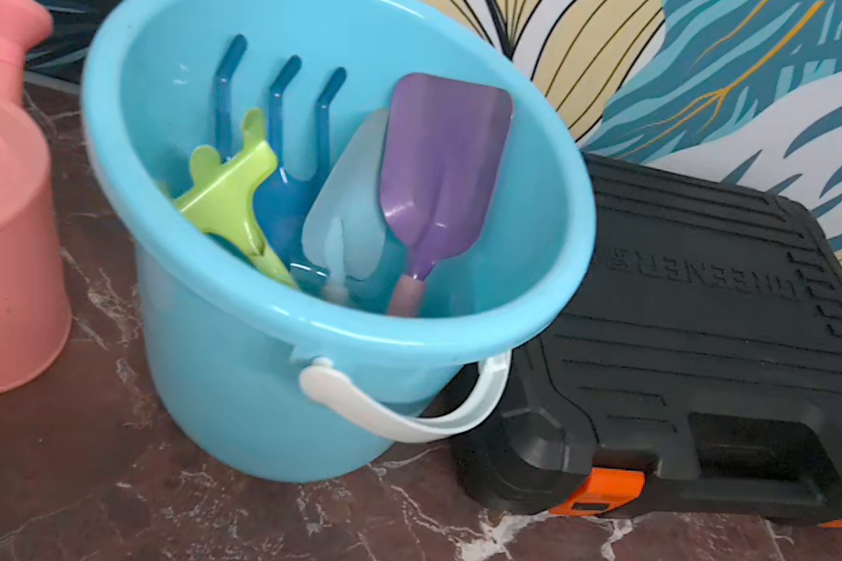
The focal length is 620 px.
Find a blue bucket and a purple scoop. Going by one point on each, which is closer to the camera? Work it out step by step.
Blue bucket: at (308, 424), depth ≈ 28.1 cm
Purple scoop: at (449, 118), depth ≈ 33.2 cm
Depths: 28.1 < 33.2
Closer to the camera: blue bucket
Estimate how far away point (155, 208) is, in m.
0.199
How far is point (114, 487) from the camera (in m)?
0.334
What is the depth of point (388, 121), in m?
0.346
